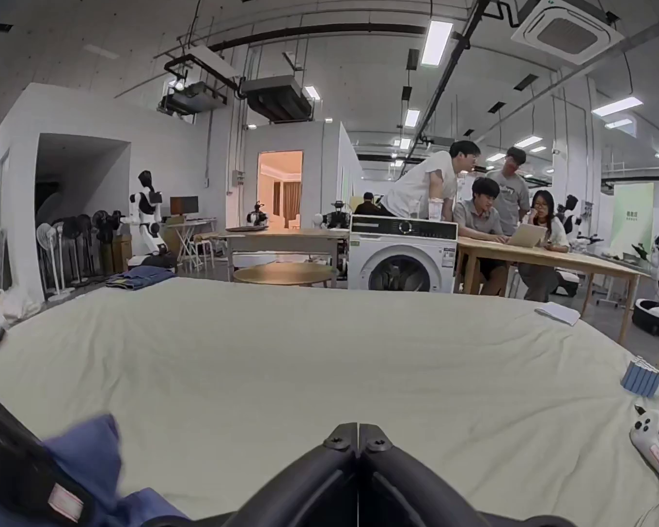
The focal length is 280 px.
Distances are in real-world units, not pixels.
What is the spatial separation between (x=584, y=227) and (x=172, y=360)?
7.14 meters

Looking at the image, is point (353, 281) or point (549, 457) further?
point (353, 281)

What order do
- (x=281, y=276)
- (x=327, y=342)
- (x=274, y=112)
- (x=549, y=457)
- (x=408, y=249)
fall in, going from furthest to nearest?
1. (x=274, y=112)
2. (x=281, y=276)
3. (x=408, y=249)
4. (x=327, y=342)
5. (x=549, y=457)

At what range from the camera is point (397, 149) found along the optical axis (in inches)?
332.91

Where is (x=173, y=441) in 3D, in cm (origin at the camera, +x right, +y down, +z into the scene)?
(-20.7, 21.5, 26.6)

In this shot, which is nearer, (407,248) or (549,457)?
(549,457)

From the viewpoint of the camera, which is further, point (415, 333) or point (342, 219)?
point (342, 219)

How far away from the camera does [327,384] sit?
0.41 m

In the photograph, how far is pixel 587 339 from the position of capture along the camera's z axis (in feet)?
1.78

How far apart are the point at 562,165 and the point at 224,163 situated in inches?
301.71

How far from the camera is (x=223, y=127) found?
563.4cm

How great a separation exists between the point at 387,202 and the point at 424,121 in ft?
20.11

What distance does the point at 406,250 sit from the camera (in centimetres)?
142.0

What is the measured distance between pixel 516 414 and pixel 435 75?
8.63 meters

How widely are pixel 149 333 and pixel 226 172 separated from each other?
5973 millimetres

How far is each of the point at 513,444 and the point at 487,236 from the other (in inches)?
75.51

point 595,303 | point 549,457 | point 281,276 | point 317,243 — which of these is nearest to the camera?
point 549,457

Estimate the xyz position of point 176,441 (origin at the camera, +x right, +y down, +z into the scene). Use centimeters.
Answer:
(-20.3, 21.5, 26.7)

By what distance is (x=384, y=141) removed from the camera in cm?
845.9

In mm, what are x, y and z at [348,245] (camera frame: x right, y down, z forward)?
(103, -98, 1508)

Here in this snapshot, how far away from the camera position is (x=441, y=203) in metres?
1.44

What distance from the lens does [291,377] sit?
1.415 ft

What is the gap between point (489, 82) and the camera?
5845mm
